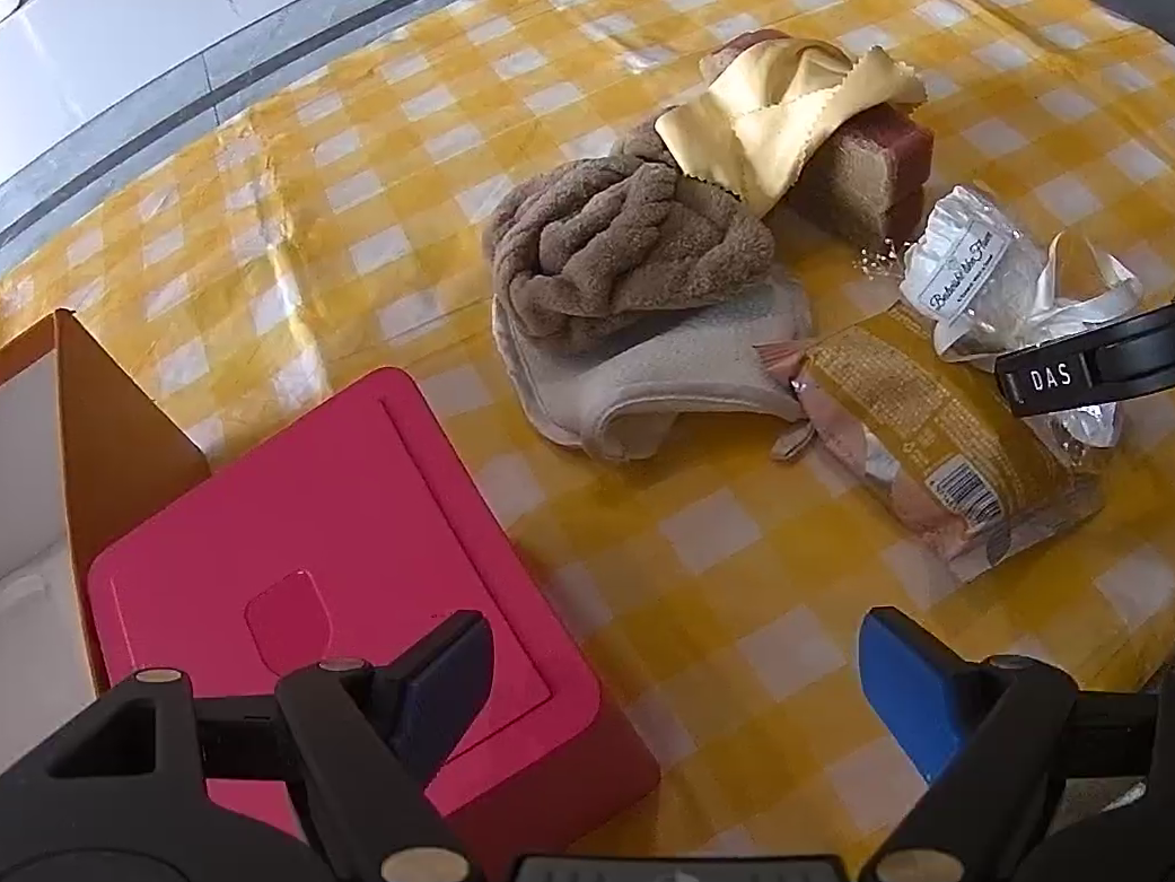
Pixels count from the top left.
Between the yellow cloth at (786, 112) and the brown towel at (628, 247), what's the distance in m? Digits only. -> 0.090
How broad is the brown towel at (628, 247) in m? Digits only. -> 0.104
The gold snack packet at (932, 439) and the brown sponge block at (870, 180): which of them is farther from the lens? -> brown sponge block
Estimate the distance between the camera and the yellow cloth at (786, 112). Measure in m. Digits only. -> 0.329
Need the farther of the beige cloth at (661, 372) and the pink box at (334, 541) from the camera. -> beige cloth
